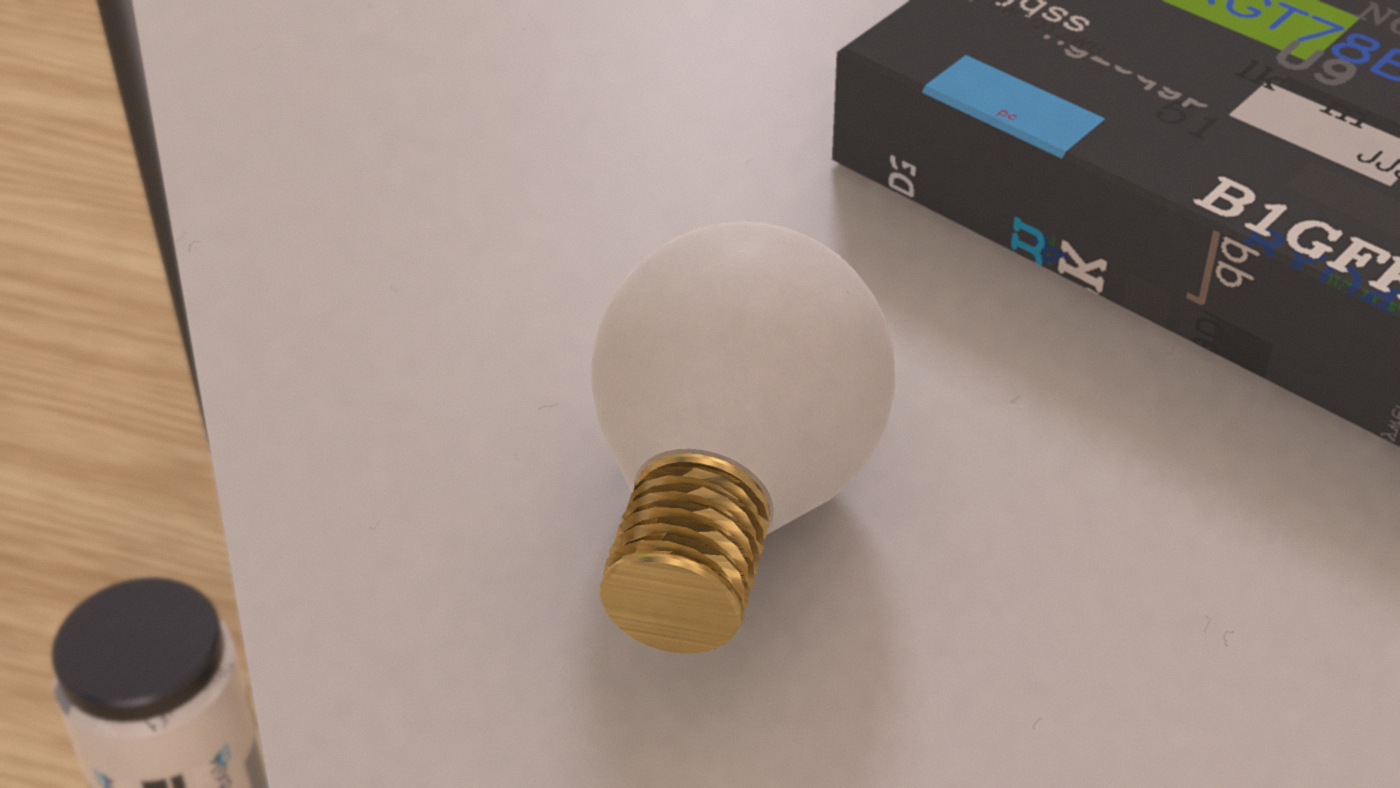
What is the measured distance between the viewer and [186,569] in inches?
42.74

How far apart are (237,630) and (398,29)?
2.484 ft

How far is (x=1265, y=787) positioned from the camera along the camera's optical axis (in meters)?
0.234

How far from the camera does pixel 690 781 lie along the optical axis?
0.235m

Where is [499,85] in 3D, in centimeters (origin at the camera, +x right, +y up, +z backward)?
(-3.3, 5.0, -33.3)

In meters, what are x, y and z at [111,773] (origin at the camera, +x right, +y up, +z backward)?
(-0.260, -0.168, -0.902)

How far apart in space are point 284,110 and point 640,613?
5.32 inches

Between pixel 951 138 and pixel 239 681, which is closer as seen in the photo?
pixel 951 138

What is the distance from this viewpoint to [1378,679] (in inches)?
9.63

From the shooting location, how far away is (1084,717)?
0.241 metres

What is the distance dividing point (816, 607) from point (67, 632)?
711 mm

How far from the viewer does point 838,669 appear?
9.71 inches

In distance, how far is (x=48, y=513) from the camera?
1.116m

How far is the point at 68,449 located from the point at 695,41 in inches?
34.96

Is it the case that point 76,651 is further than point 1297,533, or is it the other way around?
point 76,651

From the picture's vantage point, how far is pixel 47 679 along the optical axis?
3.391 ft

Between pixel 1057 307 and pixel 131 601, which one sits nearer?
pixel 1057 307
